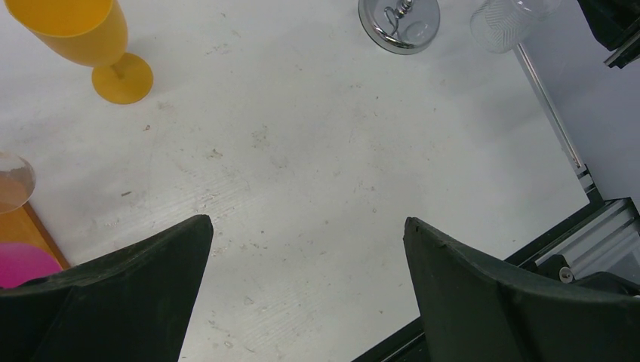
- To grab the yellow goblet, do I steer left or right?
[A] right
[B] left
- B
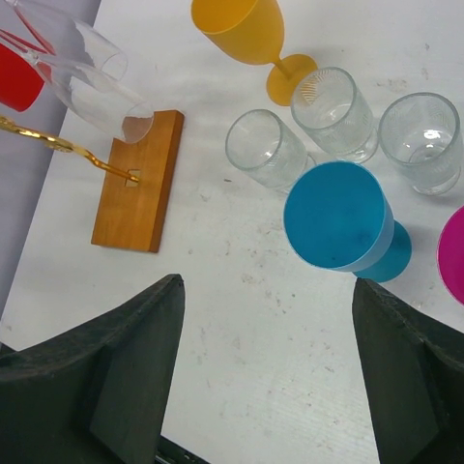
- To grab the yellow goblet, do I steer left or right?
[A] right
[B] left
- B
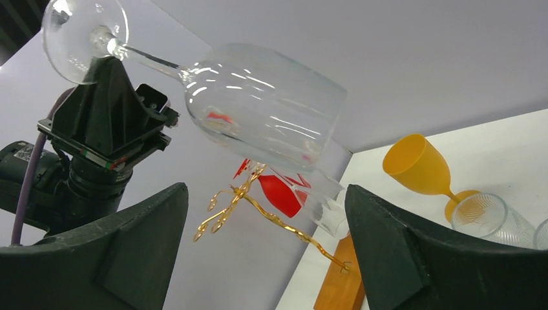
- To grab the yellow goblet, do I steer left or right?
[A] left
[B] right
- B
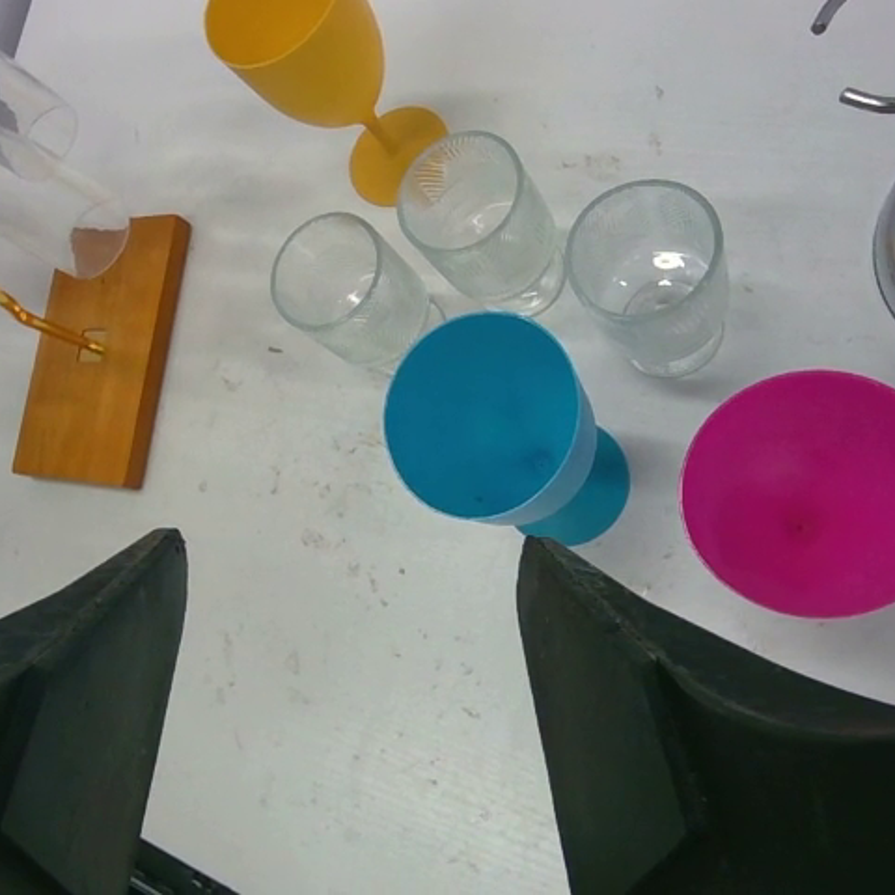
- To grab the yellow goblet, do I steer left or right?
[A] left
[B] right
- A
